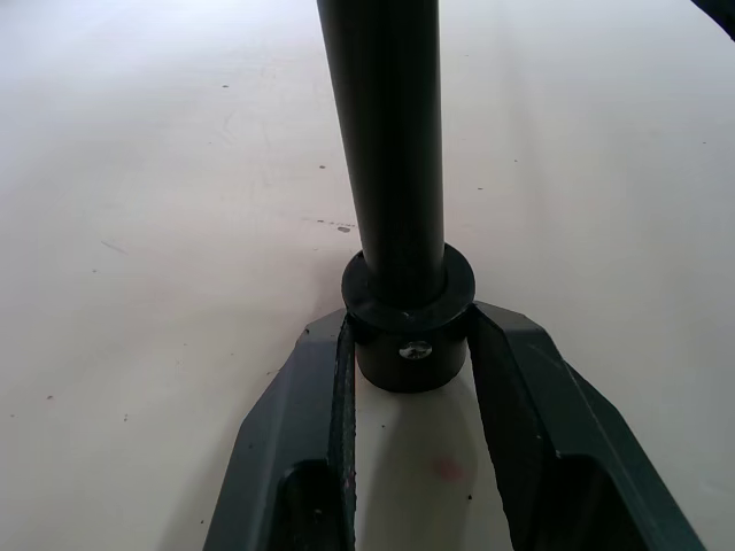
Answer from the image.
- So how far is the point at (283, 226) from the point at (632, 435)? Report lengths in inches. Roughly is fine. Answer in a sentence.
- The distance is about 4 inches.
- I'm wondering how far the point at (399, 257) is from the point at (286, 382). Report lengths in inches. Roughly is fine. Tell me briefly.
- 1 inch or so.
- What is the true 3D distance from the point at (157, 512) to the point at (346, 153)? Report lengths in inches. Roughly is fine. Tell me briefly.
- Somewhere around 3 inches.
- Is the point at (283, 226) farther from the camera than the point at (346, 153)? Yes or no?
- yes
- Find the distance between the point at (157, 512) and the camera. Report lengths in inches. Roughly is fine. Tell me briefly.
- 4 inches.
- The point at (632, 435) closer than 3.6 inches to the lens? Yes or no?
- yes
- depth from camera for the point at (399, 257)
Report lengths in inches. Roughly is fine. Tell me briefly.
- Around 3 inches.
